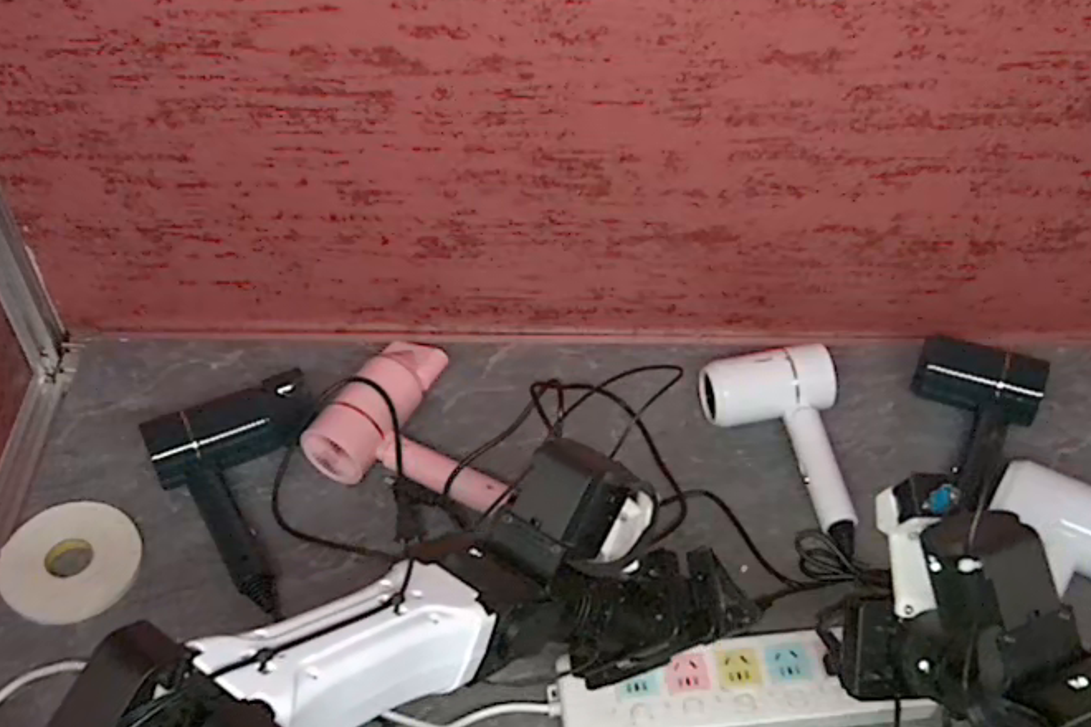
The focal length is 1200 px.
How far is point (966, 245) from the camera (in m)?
1.165
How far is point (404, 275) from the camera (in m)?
1.201
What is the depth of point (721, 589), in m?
0.836
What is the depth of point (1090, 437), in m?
1.164
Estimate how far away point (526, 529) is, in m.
0.729
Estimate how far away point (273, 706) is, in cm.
51.3
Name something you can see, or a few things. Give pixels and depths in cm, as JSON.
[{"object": "black hair dryer", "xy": [199, 445], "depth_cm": 107.4}]
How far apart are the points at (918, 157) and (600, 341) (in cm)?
36.4
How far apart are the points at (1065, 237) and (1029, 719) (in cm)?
68.9
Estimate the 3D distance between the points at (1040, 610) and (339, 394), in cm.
66.8
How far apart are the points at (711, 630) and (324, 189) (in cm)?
58.9
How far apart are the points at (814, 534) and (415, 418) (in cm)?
38.9
